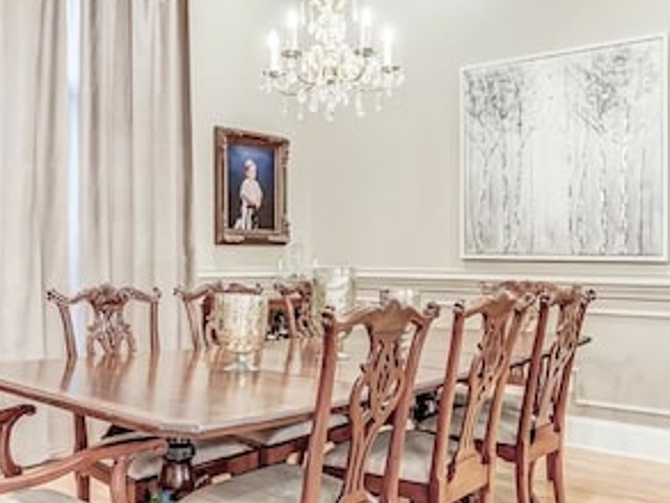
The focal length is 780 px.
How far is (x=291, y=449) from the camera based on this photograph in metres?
2.90

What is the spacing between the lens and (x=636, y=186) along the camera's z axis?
4.49m

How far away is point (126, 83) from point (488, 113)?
2252 millimetres

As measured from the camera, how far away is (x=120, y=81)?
4.42 m

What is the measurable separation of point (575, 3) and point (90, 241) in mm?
3136

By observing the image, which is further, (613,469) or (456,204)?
(456,204)

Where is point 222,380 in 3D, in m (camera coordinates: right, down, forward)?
(-0.34, 0.39, 2.29)

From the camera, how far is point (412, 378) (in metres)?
2.02

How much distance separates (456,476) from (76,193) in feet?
8.96

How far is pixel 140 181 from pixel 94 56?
74 centimetres

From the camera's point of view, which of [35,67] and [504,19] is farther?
[504,19]

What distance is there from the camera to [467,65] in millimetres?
5159

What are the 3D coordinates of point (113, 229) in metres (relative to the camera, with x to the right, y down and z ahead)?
(-1.27, -0.12, 4.35)

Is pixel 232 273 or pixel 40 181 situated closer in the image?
pixel 40 181

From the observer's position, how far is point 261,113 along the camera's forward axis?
18.2ft

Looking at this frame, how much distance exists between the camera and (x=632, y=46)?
14.8ft

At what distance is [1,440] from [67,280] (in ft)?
6.87

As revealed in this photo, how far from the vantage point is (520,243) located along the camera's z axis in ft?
16.1

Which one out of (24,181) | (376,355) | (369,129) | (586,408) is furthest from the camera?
(369,129)

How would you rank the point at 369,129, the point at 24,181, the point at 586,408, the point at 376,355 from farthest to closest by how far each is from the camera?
the point at 369,129, the point at 586,408, the point at 24,181, the point at 376,355

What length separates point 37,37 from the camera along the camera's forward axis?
13.1 feet

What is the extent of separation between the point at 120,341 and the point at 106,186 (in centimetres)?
147

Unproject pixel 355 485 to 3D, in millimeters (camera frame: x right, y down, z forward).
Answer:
(50, 610, 2018)
